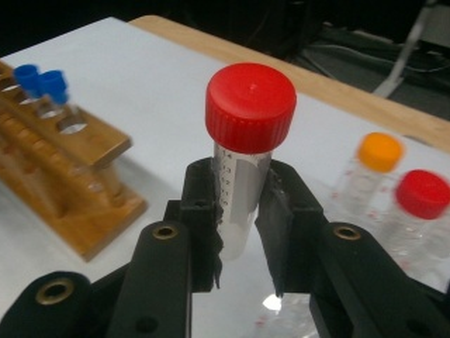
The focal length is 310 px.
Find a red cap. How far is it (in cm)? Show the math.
Position in the image: (251, 90)
Endpoints: (251, 64), (251, 152)
Size in the image = 152 − 64 = 88 px
True size ≈ 1.9 cm
Depth = focal length × true size ÷ size in the image = 310 × 1.9 ÷ 88 = 6.7 cm
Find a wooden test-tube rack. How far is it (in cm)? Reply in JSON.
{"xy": [51, 165], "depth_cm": 29.1}
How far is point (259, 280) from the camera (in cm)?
23.1
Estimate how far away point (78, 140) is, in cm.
21.2
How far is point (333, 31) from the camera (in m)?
1.97
